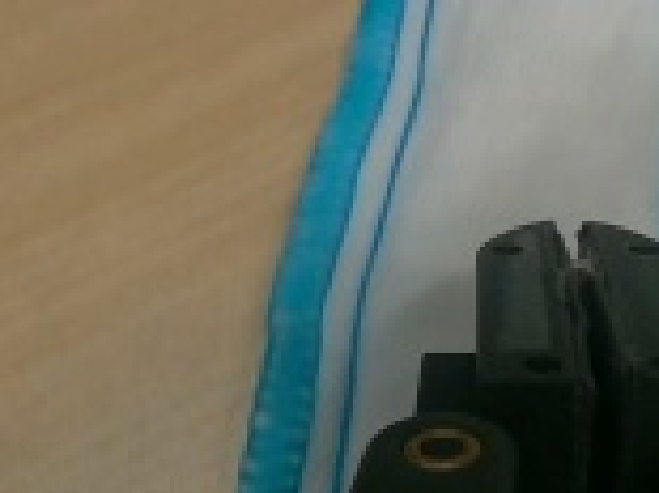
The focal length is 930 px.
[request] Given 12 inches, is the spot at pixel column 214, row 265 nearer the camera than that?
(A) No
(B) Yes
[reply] B
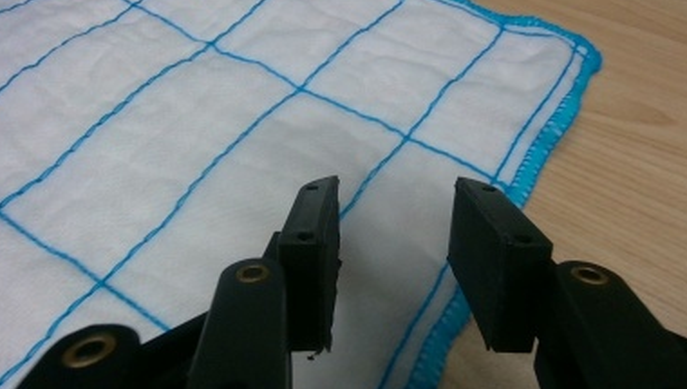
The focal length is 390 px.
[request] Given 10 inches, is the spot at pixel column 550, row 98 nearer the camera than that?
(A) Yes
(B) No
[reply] A
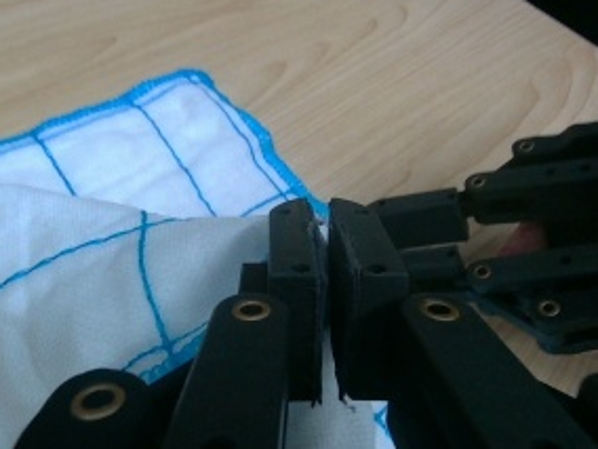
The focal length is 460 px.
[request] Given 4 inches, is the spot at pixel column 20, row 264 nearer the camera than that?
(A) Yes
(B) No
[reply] B
